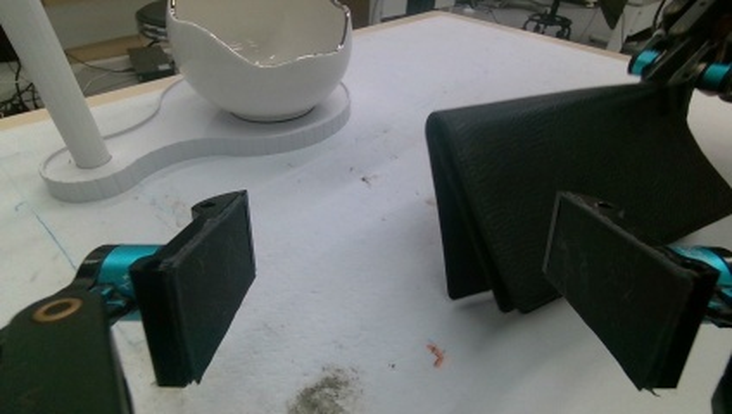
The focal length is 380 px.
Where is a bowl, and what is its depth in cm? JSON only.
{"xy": [263, 49], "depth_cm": 34.6}
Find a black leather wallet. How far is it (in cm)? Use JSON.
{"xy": [598, 142], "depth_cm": 20.4}
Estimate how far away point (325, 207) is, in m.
0.25
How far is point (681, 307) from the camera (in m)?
0.06
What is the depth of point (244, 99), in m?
0.27
